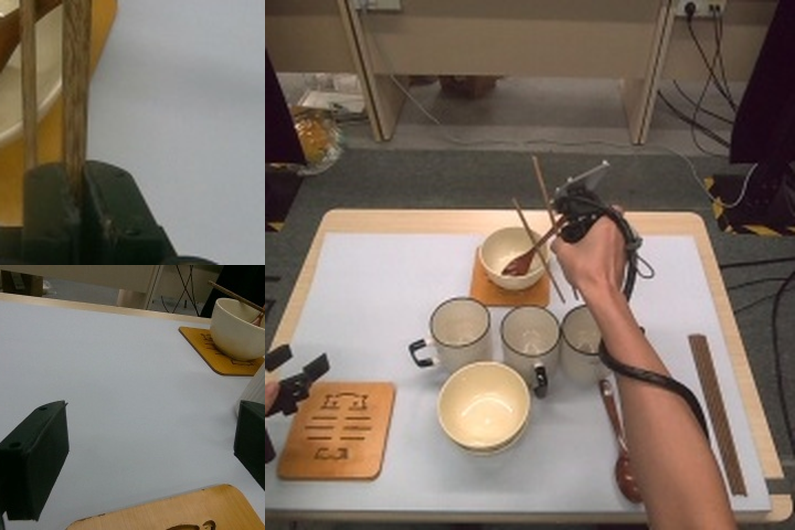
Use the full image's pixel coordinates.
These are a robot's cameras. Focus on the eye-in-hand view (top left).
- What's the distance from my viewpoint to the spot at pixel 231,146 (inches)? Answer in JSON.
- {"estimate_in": 9.9}
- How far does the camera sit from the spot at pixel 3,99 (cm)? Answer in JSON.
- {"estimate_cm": 23.3}
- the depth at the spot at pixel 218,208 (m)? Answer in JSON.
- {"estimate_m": 0.242}
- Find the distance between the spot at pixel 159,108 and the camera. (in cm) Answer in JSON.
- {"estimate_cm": 25.1}
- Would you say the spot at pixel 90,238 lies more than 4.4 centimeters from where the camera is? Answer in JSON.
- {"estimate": true}
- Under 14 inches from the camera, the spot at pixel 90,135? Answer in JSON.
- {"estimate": true}
